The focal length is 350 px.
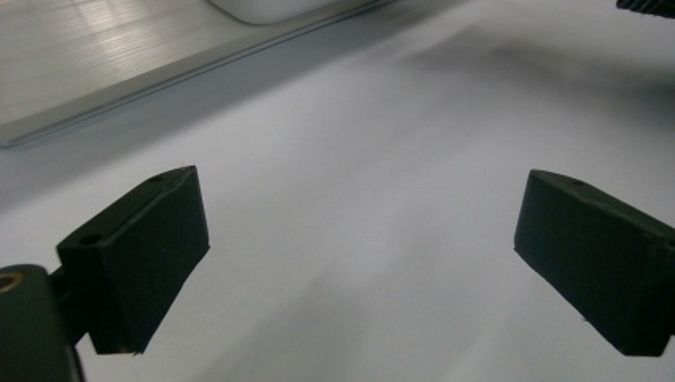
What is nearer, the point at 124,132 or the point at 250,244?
the point at 250,244

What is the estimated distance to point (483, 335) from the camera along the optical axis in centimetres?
13.3

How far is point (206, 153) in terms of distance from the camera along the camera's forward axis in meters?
0.19

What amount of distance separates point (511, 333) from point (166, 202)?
0.13 metres

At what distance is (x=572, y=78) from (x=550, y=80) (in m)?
0.02

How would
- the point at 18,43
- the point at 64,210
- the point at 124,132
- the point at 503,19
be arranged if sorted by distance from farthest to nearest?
the point at 503,19, the point at 18,43, the point at 124,132, the point at 64,210

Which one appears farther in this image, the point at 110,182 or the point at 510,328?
the point at 110,182

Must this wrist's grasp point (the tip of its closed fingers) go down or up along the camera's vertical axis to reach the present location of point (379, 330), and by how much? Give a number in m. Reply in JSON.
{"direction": "down", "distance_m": 0.046}

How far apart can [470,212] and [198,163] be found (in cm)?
14.3

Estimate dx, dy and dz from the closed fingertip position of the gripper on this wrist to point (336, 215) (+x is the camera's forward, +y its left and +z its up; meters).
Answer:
(0.052, 0.010, -0.004)

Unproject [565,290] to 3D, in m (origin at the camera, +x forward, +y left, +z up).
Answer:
(0.081, -0.054, -0.023)

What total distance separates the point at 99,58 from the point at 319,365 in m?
0.23

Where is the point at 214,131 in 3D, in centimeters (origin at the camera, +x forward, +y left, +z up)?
(19.9, 7.1, 3.5)

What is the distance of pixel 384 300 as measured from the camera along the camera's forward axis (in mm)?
141

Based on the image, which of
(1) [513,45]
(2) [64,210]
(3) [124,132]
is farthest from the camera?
(1) [513,45]

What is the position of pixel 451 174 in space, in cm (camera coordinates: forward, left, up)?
(18.6, -6.1, 0.9)

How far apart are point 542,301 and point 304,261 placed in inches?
3.96

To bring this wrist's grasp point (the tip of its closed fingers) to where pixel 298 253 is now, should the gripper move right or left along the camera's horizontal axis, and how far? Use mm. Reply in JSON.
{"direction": "left", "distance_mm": 27}

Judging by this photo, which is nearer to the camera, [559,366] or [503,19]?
[559,366]

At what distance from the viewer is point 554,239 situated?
83 mm

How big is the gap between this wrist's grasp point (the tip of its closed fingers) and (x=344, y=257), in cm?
4.5

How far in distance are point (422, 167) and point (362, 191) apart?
38 mm

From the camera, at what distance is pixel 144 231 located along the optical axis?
70mm

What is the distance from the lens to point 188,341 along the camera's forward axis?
128 mm

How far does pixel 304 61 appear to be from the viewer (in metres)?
0.25

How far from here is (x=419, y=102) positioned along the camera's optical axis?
0.22 meters

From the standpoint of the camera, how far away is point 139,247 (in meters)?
0.07
